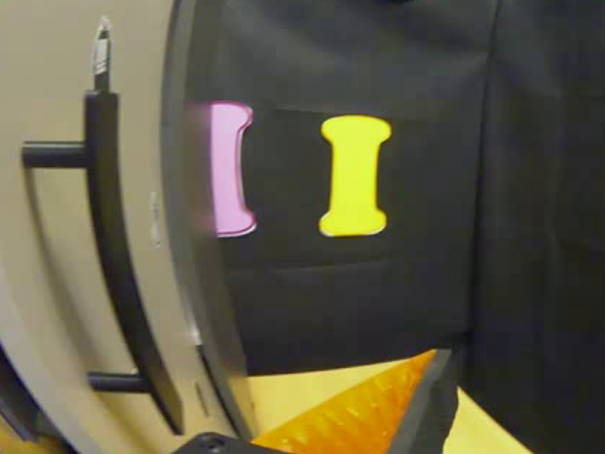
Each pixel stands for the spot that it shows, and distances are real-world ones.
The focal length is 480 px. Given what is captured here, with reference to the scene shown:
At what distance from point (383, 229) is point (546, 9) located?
75.5 centimetres

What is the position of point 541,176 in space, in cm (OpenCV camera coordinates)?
(56.1, -12.9, 98.3)

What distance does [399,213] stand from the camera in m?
1.163

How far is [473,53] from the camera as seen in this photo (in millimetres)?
1075

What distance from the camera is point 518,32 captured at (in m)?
1.012

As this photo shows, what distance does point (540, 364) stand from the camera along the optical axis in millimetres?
1071

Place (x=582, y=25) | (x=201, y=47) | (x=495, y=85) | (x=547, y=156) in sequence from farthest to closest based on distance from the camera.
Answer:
(x=495, y=85), (x=547, y=156), (x=582, y=25), (x=201, y=47)

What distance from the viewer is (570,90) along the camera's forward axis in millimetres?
864

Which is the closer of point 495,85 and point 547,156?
point 547,156

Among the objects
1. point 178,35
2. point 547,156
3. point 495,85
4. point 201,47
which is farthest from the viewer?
point 495,85

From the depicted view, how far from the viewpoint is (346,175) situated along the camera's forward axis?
3.641 feet

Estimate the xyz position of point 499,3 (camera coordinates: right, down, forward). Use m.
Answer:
(0.494, -0.697, 1.054)

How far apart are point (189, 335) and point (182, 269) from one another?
0.090 m

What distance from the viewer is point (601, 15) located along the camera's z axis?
29.27 inches

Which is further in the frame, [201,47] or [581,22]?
[581,22]

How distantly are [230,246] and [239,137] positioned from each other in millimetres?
271

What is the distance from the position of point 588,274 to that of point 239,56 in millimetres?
945

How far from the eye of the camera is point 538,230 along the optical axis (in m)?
1.015

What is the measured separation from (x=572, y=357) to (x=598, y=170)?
0.528 metres

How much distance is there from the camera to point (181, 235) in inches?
19.14

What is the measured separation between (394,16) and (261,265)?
2.428ft

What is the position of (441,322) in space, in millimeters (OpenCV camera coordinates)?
(369, 309, 1261)
